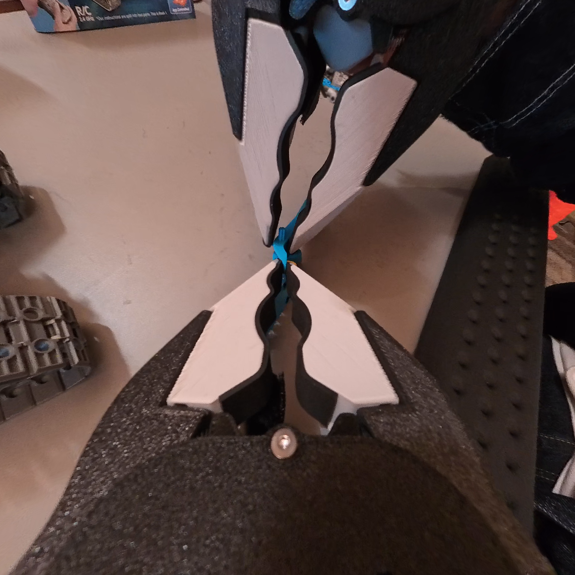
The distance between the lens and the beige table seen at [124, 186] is 192mm.
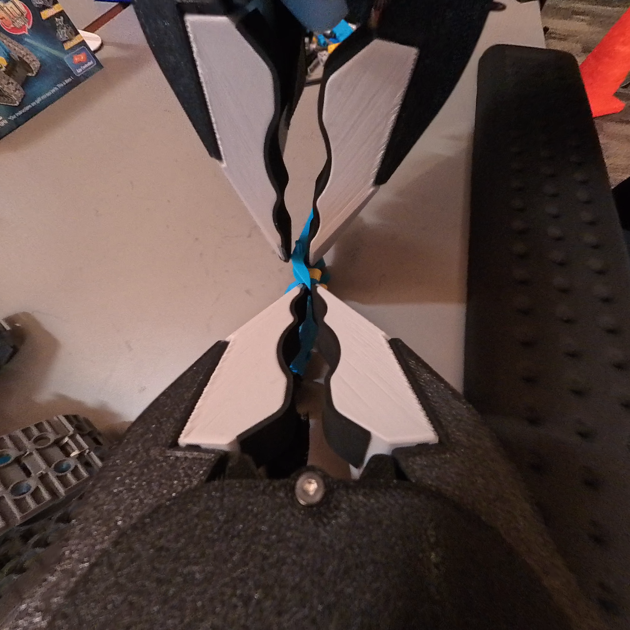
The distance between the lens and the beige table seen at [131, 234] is 217mm.
